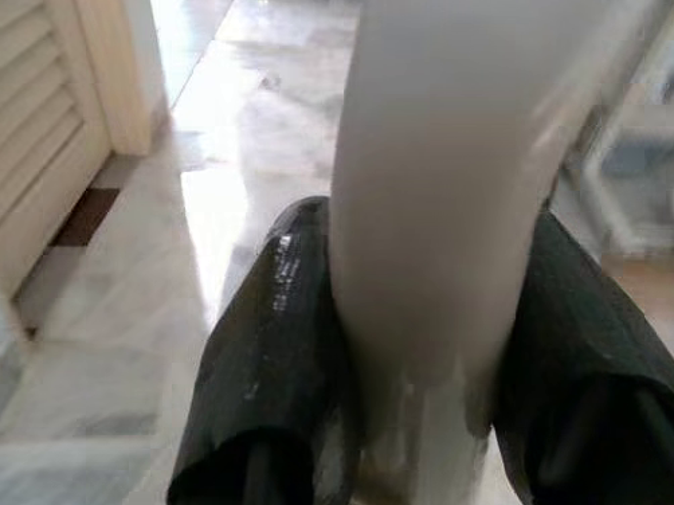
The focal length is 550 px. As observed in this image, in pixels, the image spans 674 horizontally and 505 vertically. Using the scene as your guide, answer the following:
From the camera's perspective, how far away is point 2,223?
1.026 metres

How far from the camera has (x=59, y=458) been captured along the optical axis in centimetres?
86.1

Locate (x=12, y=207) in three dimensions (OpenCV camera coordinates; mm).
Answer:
(-624, -87, 1057)

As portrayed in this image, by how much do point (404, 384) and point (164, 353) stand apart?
3.269ft

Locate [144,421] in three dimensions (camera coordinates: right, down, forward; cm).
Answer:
(-31.1, 27.2, 90.1)

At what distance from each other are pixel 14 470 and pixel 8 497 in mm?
38

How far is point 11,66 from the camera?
1.025m

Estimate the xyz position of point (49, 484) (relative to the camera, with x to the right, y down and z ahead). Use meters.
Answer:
(-0.429, 0.344, 0.837)

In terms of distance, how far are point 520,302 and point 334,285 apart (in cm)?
2.2

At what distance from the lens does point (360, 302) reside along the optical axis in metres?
0.063

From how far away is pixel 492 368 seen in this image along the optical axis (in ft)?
0.214

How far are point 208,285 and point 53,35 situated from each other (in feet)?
2.107

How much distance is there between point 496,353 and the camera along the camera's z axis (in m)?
0.064

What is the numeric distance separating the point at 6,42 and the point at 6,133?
0.552 ft

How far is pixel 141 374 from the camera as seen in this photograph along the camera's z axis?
0.962 m

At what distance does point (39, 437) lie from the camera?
2.891ft

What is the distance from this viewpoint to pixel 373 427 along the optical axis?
0.227 ft
